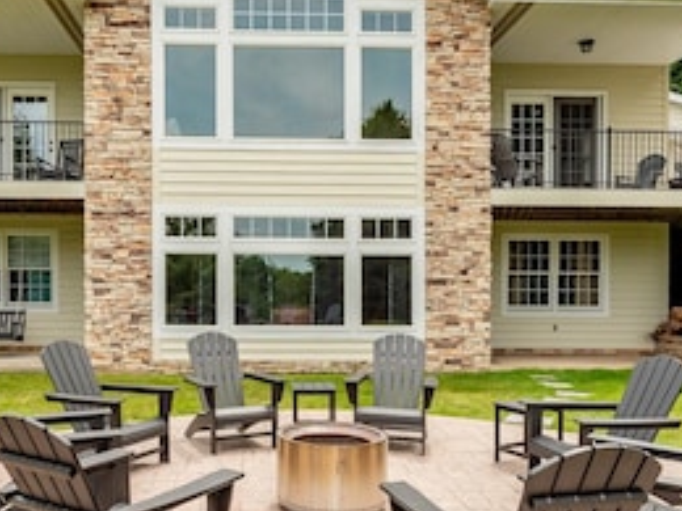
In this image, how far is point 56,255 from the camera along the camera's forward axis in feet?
47.6

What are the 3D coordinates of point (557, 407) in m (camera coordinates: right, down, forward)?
(1.84, 1.27, 5.90)

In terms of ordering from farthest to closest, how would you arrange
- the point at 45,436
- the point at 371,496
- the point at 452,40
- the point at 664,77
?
1. the point at 664,77
2. the point at 452,40
3. the point at 371,496
4. the point at 45,436

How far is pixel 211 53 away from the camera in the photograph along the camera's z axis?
37.4 ft

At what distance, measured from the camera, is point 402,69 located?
11298 millimetres

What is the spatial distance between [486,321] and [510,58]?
5.56 meters

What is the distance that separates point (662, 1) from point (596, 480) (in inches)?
390

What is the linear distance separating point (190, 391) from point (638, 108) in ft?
33.2

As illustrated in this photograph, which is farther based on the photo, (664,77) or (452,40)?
(664,77)

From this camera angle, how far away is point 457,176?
37.2 ft

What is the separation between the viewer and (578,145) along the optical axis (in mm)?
14247

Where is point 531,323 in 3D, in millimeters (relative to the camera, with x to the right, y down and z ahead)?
(3861, 1349, 14100)

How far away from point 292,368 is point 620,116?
27.2 ft

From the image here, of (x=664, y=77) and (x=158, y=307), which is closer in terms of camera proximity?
(x=158, y=307)

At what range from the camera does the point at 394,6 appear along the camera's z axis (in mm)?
11225

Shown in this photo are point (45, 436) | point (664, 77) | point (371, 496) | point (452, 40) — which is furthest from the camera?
point (664, 77)

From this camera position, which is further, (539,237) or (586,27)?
(539,237)

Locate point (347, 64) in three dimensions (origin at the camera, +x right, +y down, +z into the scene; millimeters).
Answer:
(157, -3029, 11311)

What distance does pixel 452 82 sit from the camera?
1122cm

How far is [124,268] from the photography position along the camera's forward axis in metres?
11.6

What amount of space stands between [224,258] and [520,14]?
617cm

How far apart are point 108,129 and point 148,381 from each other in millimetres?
3867

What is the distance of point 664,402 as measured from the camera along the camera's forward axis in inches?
218
